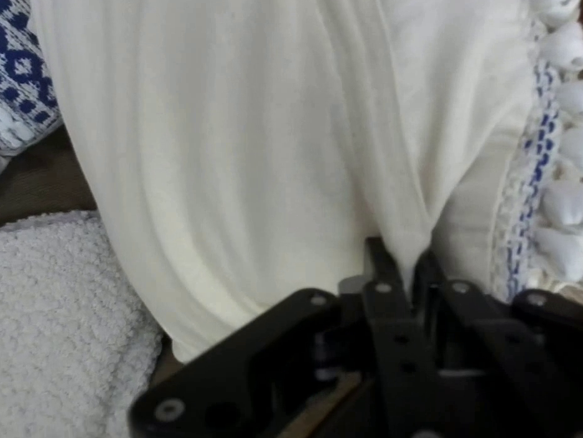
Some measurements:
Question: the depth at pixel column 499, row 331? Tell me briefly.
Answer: 3.9 in.

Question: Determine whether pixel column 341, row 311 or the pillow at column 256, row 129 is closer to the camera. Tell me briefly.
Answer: Pixel column 341, row 311 is closer to the camera.

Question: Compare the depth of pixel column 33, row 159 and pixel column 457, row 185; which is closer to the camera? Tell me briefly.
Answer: Pixel column 457, row 185, by the look of it.

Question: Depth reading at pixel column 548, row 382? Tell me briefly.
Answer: About 3.2 in.

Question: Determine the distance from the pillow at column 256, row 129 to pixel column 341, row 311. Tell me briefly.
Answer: The distance is about 3.4 in.

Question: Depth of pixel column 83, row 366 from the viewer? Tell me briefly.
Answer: It's roughly 21.7 in from the lens.

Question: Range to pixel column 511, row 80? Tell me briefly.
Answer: Maybe 5.9 in.

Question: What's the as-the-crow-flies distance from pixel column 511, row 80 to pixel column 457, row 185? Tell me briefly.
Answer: ~1.5 in

